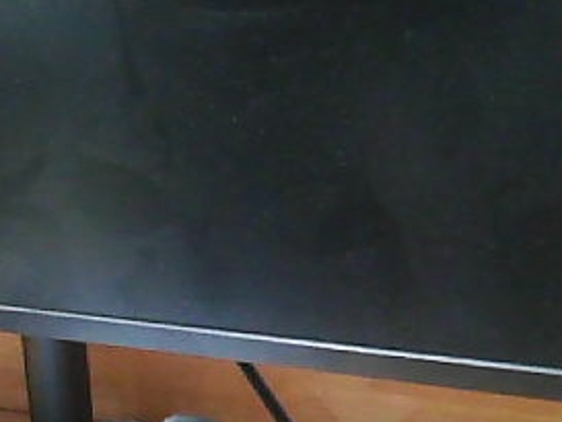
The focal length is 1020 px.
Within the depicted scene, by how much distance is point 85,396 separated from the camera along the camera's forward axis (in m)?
0.58

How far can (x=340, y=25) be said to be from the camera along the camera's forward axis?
377mm

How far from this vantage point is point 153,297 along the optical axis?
0.43 metres

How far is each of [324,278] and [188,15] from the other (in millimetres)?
115

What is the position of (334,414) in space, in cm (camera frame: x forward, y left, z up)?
(63.4, -3.3, -12.6)

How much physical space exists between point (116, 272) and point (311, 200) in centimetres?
9.1

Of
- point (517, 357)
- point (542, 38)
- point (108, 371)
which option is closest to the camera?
point (542, 38)

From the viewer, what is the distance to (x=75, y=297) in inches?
17.10

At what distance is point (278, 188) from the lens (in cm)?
40.0

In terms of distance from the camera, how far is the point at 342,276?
0.41 meters

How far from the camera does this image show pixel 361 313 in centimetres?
40.8

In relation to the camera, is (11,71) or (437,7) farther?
(11,71)

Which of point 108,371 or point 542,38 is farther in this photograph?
point 108,371

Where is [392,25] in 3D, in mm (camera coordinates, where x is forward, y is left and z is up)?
(374, -39, 66)

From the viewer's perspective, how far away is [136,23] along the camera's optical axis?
0.39 metres

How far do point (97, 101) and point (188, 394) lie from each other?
29.4cm

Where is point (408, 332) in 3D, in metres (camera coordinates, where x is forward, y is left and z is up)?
(0.406, -0.049, -0.048)

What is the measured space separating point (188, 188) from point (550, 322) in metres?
0.14

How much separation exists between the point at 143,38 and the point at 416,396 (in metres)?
0.32

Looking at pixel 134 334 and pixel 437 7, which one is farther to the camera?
pixel 134 334

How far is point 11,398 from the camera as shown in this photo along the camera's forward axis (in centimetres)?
67.7

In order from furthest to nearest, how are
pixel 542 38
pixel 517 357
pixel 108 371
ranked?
pixel 108 371 → pixel 517 357 → pixel 542 38

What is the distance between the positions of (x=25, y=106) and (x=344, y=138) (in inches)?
5.18
